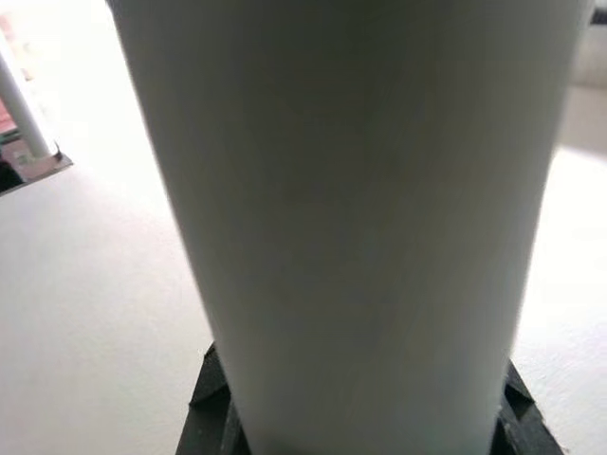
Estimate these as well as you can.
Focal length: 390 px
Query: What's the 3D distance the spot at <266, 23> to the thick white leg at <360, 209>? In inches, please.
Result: Approximately 1.0 inches.
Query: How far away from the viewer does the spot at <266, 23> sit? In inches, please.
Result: Depth: 1.7 inches.
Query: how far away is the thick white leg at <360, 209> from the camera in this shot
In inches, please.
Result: Approximately 1.9 inches.
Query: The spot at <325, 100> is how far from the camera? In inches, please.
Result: Somewhere near 1.7 inches.
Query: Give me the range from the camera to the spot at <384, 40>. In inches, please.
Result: It's 1.6 inches away.
